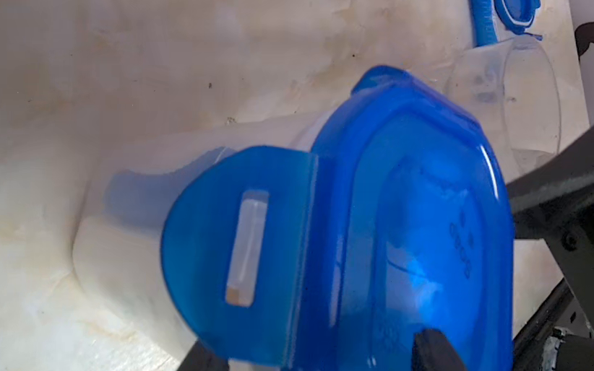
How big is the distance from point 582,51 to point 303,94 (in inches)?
22.61

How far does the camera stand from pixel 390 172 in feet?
0.365

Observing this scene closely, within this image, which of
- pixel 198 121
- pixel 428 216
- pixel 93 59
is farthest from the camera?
pixel 198 121

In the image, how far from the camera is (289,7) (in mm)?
274

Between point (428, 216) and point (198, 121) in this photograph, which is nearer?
point (428, 216)

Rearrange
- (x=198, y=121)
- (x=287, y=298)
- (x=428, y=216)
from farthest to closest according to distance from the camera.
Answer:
(x=198, y=121), (x=428, y=216), (x=287, y=298)

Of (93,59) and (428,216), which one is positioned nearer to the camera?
(428,216)

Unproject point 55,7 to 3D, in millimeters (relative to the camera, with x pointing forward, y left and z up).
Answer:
(191, 98, 68)

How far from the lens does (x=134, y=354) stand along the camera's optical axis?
0.226 metres

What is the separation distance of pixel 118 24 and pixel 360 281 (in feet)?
0.538

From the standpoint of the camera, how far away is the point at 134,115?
21.7 centimetres

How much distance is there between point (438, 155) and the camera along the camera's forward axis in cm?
12.2

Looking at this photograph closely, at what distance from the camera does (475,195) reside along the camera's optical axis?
0.132m

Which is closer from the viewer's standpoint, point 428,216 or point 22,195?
point 428,216

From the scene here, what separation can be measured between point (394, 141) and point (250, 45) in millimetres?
166

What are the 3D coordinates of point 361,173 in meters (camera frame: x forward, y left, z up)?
(0.104, -0.014, 0.003)

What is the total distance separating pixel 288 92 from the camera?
0.906 ft

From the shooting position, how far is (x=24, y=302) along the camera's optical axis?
7.69 inches

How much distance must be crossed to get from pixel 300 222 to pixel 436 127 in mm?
45

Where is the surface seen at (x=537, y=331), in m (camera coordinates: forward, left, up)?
(0.479, -0.227, -0.123)

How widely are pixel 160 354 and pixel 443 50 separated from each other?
29.4 centimetres

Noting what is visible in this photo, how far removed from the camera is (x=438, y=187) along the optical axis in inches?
4.81

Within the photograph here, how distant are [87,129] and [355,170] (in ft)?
0.472
